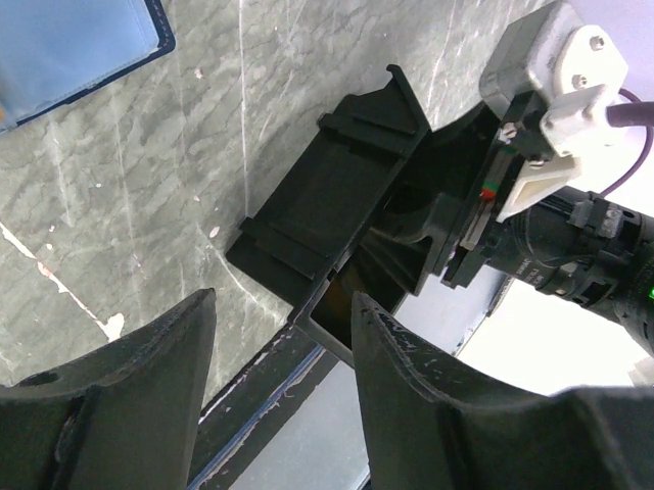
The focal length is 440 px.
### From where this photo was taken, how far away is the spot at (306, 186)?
0.291 m

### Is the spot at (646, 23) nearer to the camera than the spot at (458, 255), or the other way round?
The spot at (458, 255)

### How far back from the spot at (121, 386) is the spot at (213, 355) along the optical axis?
0.252 m

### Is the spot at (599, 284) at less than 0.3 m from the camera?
Yep

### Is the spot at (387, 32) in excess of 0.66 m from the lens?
Nope

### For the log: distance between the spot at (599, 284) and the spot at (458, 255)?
0.069 m

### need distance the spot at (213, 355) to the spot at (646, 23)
0.622 m

